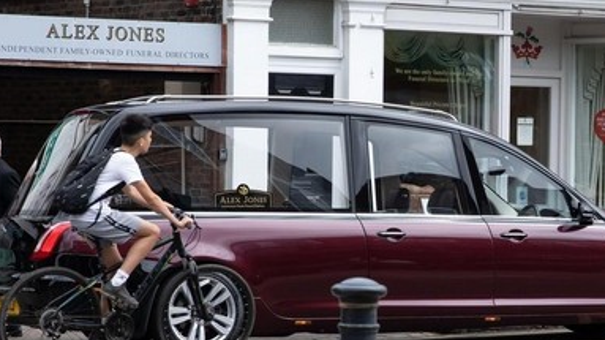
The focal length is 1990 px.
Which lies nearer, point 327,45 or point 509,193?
point 509,193

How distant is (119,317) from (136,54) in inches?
264

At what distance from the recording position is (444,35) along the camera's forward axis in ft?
72.5

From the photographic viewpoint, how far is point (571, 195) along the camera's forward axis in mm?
15661

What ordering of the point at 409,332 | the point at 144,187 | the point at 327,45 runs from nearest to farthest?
the point at 144,187
the point at 409,332
the point at 327,45

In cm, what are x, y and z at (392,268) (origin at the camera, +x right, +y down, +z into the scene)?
(67, 73, 1482)

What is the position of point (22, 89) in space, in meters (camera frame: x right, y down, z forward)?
(-3.13, -0.90, 22.37)

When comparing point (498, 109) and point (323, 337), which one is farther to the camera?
point (498, 109)

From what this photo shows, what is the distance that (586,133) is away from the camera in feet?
78.1

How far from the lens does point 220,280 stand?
46.0 ft

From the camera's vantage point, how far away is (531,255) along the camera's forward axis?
603 inches

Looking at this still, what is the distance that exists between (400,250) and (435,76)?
7607 mm

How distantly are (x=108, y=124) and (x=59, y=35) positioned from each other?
5.44 meters

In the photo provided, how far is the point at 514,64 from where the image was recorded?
23.2 metres

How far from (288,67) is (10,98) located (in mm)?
3604

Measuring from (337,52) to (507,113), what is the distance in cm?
252

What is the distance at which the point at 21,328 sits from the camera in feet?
48.3

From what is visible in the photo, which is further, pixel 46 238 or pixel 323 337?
pixel 323 337

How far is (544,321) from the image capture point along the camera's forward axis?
15.5 m

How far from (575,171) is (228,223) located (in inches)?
397

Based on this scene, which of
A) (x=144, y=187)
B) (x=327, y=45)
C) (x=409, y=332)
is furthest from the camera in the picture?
(x=327, y=45)

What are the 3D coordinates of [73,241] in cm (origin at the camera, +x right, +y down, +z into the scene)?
(-159, 49, 1387)

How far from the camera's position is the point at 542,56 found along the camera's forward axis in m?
23.5
